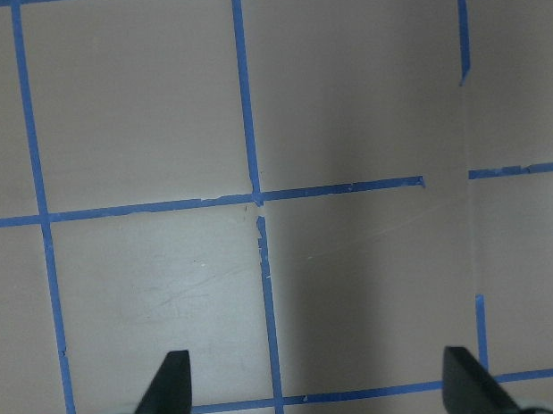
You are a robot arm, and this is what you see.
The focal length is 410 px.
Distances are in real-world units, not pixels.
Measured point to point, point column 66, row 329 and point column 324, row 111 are 37.9 centimetres apart.
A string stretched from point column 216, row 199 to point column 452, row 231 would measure 26.5 centimetres.
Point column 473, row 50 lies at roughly 44.6 centimetres from the camera.
